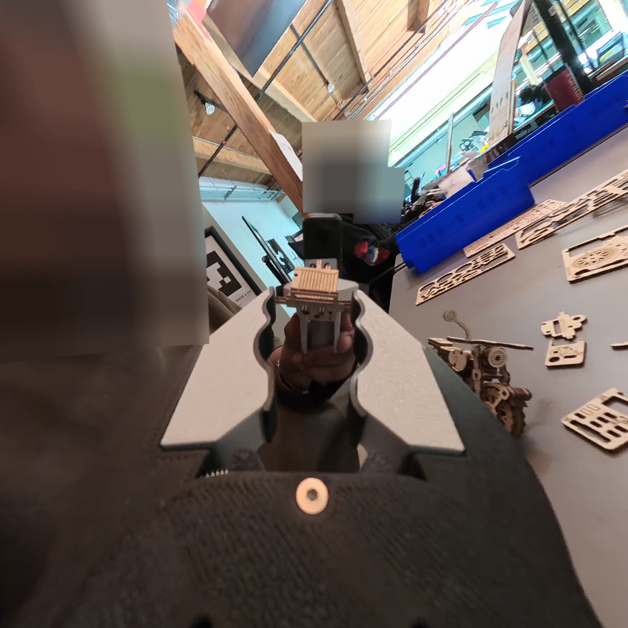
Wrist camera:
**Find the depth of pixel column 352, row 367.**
28.0 cm

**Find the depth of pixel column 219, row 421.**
6.7 cm

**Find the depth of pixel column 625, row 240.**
27.0 cm

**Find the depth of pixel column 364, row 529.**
4.6 cm

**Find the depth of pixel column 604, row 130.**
65.6 cm

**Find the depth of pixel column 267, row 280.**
470.1 cm

